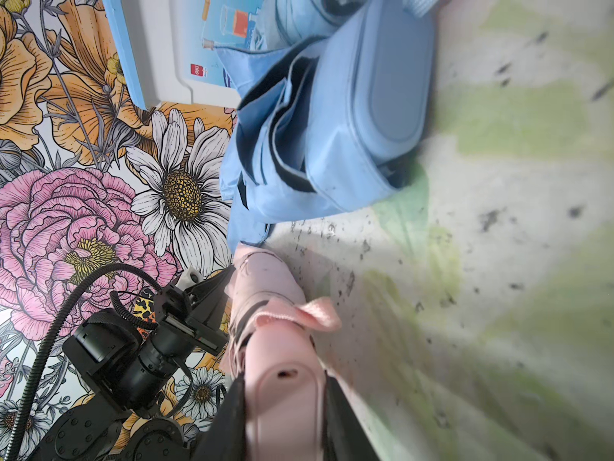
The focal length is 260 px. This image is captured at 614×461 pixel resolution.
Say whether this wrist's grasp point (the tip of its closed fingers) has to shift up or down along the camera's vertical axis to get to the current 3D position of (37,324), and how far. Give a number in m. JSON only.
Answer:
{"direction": "down", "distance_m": 0.118}

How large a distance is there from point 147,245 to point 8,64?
1.214ft

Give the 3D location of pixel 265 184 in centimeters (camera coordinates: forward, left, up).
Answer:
(12.4, 2.1, 2.0)

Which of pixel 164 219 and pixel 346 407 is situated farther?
pixel 164 219

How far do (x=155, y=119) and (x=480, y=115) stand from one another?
2.016ft

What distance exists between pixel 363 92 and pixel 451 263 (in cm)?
5.4

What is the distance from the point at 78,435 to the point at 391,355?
0.345m

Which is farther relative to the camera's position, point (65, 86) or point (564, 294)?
point (65, 86)

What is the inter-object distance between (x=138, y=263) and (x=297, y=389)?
1.893 ft

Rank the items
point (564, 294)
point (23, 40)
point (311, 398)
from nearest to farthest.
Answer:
point (564, 294) → point (311, 398) → point (23, 40)

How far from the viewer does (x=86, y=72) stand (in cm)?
47.1

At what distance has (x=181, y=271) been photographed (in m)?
0.562

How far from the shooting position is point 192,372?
0.573m

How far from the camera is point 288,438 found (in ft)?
0.253

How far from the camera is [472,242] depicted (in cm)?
7.5

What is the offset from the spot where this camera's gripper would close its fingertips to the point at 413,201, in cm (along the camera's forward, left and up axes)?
(0.2, -4.4, 6.3)

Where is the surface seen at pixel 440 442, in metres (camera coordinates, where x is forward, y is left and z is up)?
(0.081, -0.041, -0.061)

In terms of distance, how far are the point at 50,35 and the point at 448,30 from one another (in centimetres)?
68.3

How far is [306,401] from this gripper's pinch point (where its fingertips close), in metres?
0.016

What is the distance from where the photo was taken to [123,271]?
51.6 cm

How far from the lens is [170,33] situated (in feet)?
0.938

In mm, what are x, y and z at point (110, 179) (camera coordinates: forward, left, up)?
(498, 404, 97)

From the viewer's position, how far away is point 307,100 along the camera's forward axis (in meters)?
0.109

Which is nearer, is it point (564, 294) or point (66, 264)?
point (564, 294)

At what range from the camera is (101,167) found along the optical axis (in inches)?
19.32

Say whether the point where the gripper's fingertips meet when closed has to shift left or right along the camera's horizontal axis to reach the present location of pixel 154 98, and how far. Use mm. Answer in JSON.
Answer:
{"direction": "left", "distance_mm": 212}

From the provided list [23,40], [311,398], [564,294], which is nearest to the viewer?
[564,294]
